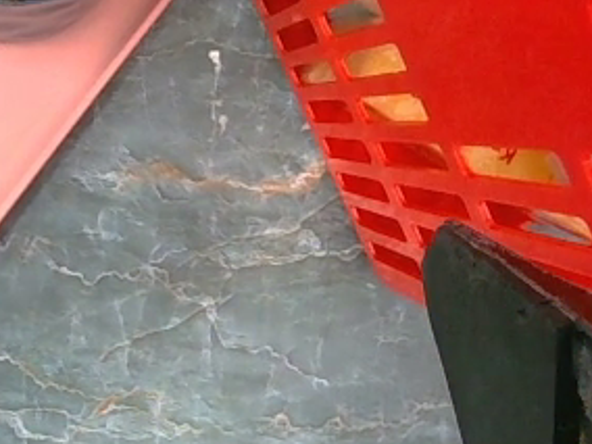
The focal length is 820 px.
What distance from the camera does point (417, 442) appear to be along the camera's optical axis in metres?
0.35

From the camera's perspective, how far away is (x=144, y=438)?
0.31 meters

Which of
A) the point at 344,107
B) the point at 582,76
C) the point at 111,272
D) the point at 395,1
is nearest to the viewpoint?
the point at 582,76

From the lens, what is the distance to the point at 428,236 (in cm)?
26.2

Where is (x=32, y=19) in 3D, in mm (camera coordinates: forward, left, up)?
(231, 78, 60)

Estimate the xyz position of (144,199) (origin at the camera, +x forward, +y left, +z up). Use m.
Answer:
(0.305, 0.057, 0.009)

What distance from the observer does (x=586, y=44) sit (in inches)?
5.94

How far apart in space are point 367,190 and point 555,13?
0.14 meters

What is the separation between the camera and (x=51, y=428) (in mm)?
295

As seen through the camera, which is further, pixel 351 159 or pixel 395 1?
pixel 351 159

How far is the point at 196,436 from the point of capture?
31.6cm

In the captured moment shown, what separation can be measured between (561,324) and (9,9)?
16.5cm

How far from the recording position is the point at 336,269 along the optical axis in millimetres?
335

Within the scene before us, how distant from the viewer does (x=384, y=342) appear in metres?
0.34

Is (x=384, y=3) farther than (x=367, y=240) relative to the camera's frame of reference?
No

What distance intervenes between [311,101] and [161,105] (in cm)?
5.7

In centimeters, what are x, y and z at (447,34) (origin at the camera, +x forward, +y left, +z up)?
(19.1, -3.5, 4.4)

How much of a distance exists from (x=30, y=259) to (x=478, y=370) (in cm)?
20.3

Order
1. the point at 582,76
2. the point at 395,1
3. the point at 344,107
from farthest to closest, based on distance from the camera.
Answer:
1. the point at 344,107
2. the point at 395,1
3. the point at 582,76

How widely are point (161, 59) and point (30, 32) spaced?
0.201ft

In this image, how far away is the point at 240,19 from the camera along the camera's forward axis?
12.44 inches

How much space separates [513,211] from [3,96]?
0.578 ft

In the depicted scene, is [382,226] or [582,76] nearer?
[582,76]
